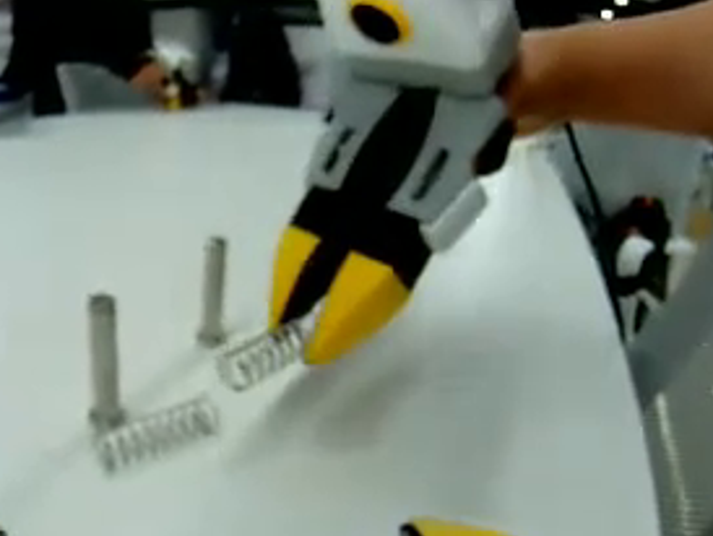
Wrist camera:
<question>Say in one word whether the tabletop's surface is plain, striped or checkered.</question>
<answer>Plain</answer>
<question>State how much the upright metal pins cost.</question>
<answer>Can't tell from the photo</answer>
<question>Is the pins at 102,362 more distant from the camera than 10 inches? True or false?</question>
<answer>false</answer>
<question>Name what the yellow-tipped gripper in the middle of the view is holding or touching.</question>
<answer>A metal coil spring</answer>
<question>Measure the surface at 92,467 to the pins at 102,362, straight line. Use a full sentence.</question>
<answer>The distance separating the surface at 92,467 and the pins at 102,362 is roughly 1.7 inches.</answer>
